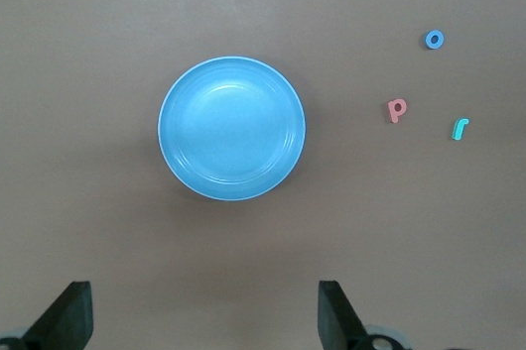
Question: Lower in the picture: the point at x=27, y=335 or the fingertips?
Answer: the point at x=27, y=335

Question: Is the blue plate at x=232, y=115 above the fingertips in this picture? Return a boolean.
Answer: true

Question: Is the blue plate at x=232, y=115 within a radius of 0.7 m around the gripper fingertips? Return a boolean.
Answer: true

